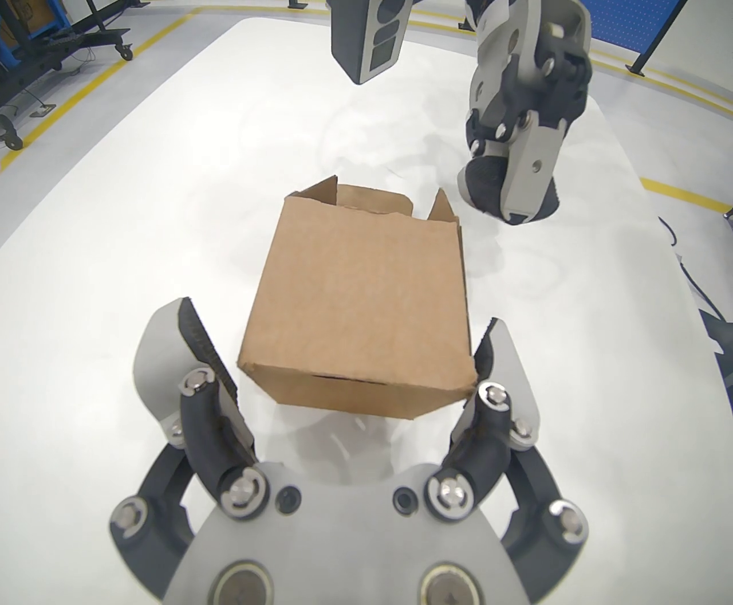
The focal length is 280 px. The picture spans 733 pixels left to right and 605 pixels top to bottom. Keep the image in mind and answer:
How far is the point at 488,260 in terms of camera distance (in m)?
0.224

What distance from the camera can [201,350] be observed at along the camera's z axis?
85 millimetres

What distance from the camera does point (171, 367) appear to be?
2.98 inches

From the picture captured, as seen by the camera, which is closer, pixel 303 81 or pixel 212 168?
pixel 212 168

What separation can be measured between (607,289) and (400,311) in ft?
0.780

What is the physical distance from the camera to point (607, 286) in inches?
8.82

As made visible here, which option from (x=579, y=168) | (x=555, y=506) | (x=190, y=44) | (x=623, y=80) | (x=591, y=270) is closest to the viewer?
(x=555, y=506)

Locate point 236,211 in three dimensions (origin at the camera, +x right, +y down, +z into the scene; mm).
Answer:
(-93, -78, 223)

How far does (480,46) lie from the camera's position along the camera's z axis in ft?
0.510

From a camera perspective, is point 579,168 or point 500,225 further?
point 579,168

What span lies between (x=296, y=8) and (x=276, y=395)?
10.769ft

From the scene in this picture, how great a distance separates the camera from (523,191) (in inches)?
5.54

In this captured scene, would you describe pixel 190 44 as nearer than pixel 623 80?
Yes

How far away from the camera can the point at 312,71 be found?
34.6 cm

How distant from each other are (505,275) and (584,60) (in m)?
0.139

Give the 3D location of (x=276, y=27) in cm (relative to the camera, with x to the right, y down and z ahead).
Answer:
(-11.9, -45.3, 41.3)

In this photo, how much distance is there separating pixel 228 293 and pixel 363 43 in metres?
0.166

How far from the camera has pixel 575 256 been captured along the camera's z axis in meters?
0.237

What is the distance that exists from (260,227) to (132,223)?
0.101 meters

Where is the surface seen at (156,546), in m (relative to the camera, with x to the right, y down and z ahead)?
(-0.043, 0.053, 0.056)

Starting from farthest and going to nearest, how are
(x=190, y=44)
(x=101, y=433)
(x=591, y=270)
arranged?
1. (x=190, y=44)
2. (x=591, y=270)
3. (x=101, y=433)

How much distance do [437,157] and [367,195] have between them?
11.2 centimetres

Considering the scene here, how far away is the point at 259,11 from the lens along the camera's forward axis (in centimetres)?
210.6
